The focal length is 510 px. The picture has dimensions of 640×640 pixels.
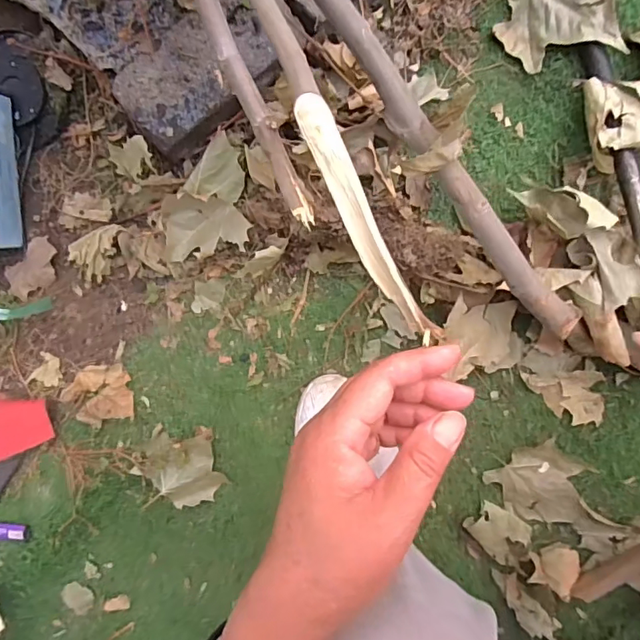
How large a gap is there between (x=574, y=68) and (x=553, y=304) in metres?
0.30

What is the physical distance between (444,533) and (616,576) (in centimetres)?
22.0

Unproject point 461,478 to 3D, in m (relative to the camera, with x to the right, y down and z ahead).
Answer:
(0.192, 0.215, 0.699)

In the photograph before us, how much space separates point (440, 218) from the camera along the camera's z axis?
65.9 centimetres

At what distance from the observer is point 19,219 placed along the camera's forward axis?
0.68 metres

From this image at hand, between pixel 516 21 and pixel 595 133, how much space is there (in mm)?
180

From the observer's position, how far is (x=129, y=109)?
612 mm

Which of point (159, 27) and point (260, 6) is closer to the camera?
point (260, 6)

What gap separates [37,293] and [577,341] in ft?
2.33

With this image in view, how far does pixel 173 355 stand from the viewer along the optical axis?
67.7cm

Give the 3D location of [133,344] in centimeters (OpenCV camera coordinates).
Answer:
(-25.2, 3.3, 67.9)

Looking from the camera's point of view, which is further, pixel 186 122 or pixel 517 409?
pixel 517 409

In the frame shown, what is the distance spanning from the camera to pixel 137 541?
72.4 centimetres

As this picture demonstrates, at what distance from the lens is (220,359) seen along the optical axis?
68.3 cm

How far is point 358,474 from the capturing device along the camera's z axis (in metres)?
0.24

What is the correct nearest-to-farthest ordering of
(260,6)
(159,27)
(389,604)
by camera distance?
(389,604) → (260,6) → (159,27)

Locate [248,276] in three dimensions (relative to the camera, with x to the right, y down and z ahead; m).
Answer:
(-0.096, -0.059, 0.676)

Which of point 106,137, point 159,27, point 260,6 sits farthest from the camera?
point 106,137

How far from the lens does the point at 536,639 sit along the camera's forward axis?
67.7 cm

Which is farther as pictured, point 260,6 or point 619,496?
point 619,496

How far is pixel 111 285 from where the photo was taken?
688mm

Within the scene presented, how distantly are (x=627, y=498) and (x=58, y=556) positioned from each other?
2.506ft

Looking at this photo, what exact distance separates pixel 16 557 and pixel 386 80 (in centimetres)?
73.7
